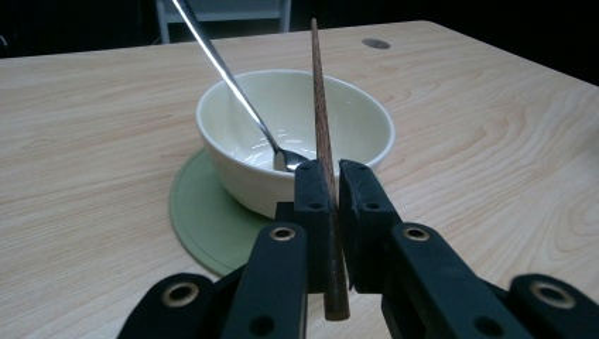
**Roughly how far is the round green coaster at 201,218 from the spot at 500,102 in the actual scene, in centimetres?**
41.1 cm

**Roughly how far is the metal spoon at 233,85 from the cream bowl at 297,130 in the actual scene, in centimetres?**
6.5 cm

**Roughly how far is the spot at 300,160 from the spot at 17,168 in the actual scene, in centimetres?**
20.2 cm

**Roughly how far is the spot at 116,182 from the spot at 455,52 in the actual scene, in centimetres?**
56.6 cm

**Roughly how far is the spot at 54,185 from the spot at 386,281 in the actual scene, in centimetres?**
23.5 cm

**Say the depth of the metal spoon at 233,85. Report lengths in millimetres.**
207 mm

